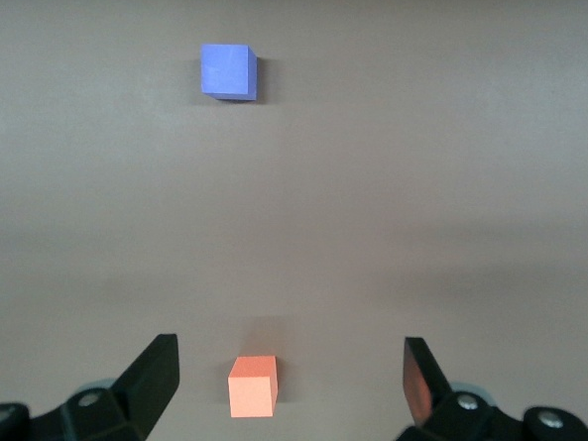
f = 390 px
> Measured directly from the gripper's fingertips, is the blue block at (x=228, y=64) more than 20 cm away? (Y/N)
Y.
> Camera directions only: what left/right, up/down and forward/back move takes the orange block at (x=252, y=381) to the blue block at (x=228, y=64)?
Left by 1.8 cm, up by 42.9 cm, back by 6.6 cm.
